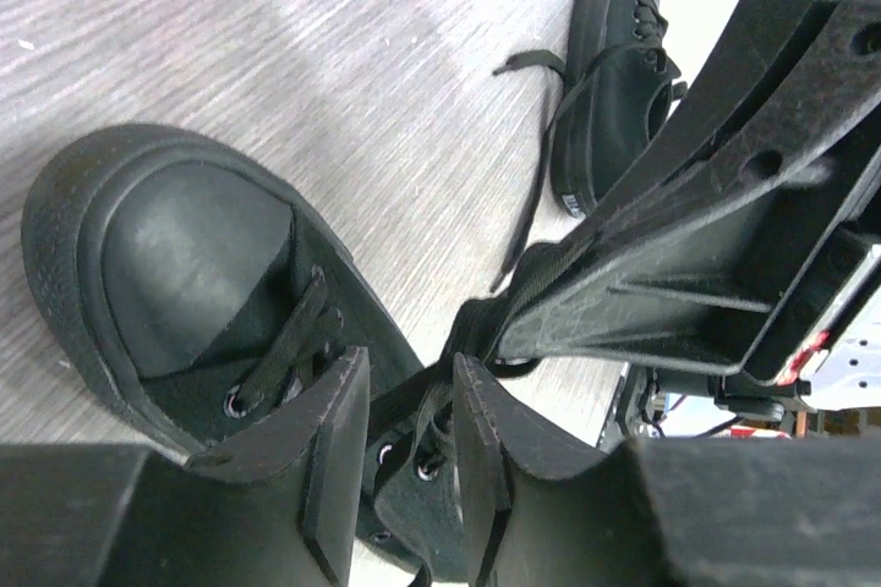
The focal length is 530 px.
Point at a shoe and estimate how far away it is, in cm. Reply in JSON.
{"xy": [206, 300], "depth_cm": 13.6}
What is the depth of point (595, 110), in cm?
37.8
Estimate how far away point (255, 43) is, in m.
0.198
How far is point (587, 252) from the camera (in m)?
0.142
